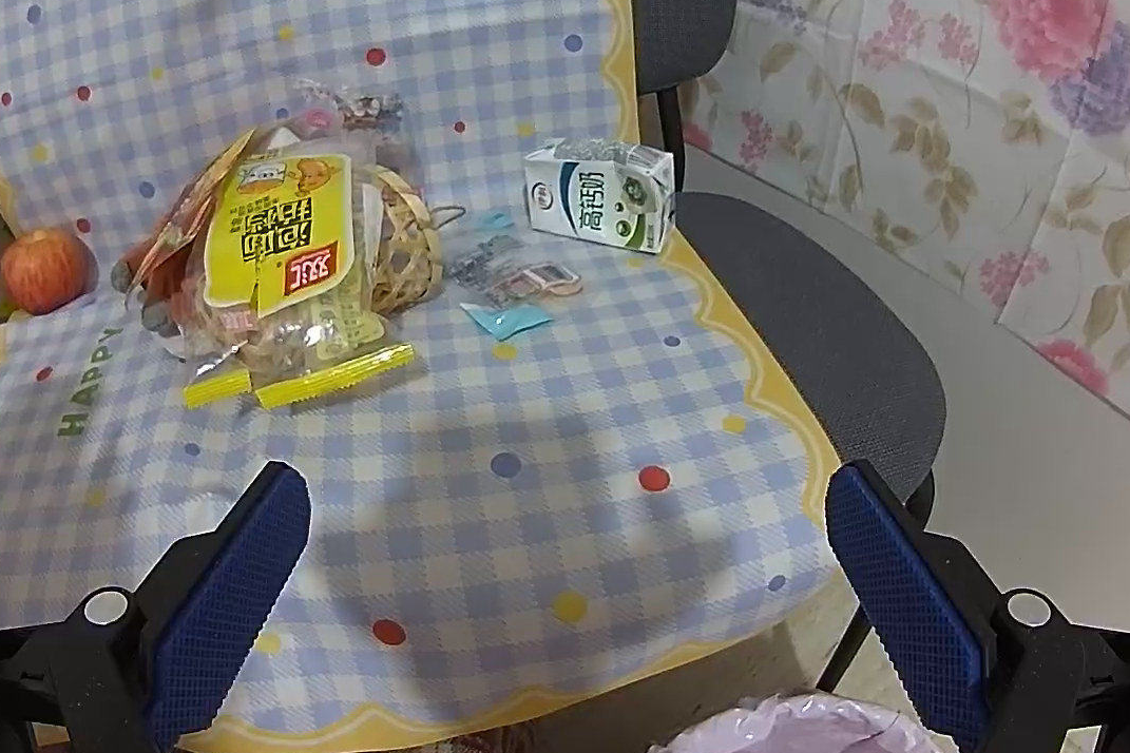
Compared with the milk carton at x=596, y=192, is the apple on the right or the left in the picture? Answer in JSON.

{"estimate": "left"}

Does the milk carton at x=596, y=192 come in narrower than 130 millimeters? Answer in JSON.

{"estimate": true}

